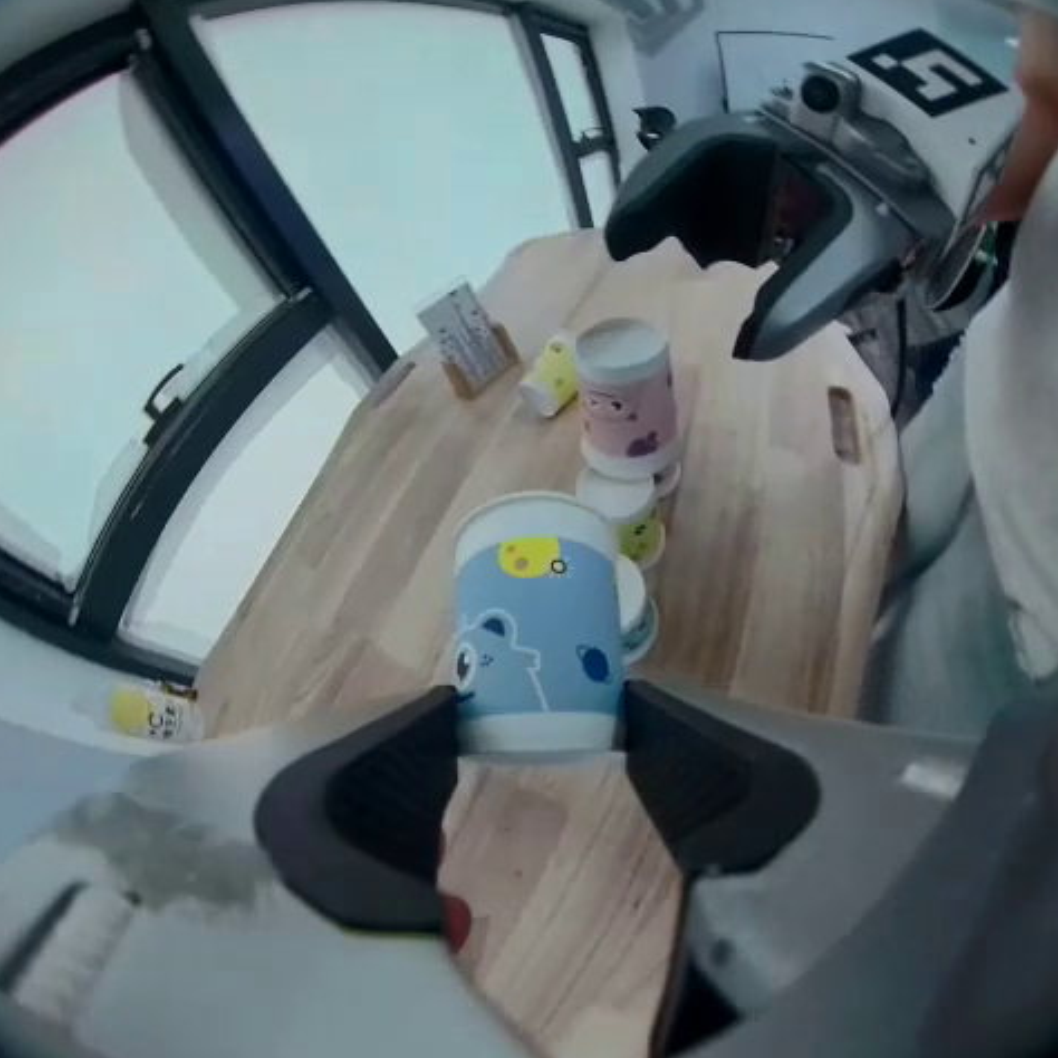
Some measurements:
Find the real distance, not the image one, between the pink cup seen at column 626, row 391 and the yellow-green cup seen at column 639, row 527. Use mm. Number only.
94
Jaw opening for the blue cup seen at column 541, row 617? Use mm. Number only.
42
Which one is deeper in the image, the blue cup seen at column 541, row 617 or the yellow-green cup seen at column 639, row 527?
yellow-green cup
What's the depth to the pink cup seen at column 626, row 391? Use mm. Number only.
174
